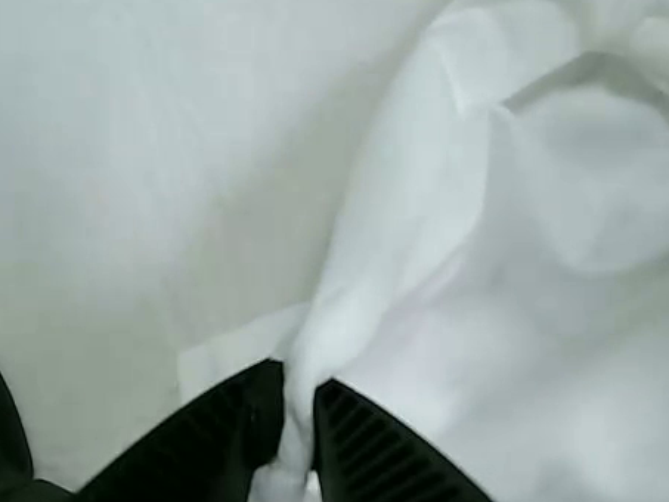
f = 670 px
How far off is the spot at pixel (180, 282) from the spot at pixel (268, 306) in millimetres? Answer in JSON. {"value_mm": 32}
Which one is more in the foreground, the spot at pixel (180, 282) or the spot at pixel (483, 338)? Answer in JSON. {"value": "spot at pixel (483, 338)"}
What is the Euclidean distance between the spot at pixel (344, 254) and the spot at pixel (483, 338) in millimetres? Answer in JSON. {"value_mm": 48}
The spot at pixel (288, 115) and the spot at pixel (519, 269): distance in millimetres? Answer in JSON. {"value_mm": 90}
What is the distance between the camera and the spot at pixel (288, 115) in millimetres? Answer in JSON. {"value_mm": 217}
